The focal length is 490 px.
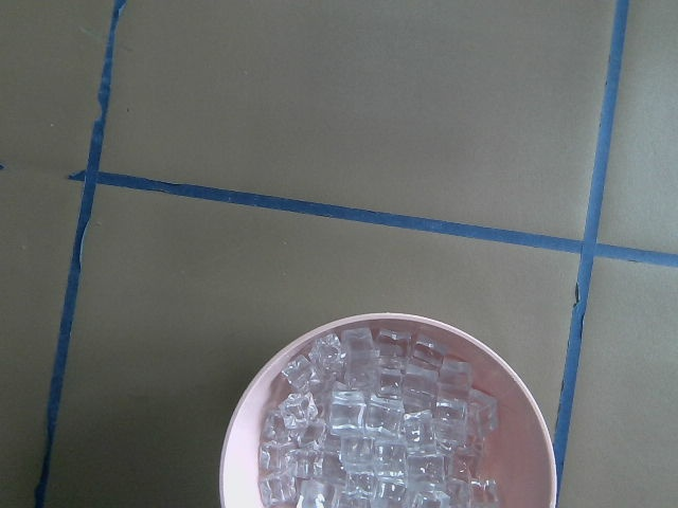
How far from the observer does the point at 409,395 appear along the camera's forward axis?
0.340 m

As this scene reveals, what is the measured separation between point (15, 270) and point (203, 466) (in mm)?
222

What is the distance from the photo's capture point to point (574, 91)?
1.277 ft

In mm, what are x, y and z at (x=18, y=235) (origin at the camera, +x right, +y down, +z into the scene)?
(-264, -14, 400)

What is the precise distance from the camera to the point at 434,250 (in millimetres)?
391

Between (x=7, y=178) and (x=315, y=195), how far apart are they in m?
0.254

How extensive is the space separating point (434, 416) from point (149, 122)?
0.317 metres

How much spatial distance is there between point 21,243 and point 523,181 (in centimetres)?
41.0

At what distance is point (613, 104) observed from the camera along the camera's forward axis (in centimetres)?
38.8

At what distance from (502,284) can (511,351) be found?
54 mm

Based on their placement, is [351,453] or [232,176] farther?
[232,176]

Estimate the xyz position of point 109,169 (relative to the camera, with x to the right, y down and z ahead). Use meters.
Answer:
(-0.188, -0.067, 0.399)

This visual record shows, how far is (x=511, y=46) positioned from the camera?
0.391 m

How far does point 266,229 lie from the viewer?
0.395 meters

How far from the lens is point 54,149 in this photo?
0.401 metres

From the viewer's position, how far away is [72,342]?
398 millimetres

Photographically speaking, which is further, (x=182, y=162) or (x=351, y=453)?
(x=182, y=162)

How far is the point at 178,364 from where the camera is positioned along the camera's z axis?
39.5cm

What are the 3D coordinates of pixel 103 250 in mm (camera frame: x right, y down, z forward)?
(-193, -2, 398)

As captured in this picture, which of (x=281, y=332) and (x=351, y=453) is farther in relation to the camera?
(x=281, y=332)

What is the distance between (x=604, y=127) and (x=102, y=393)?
456 millimetres
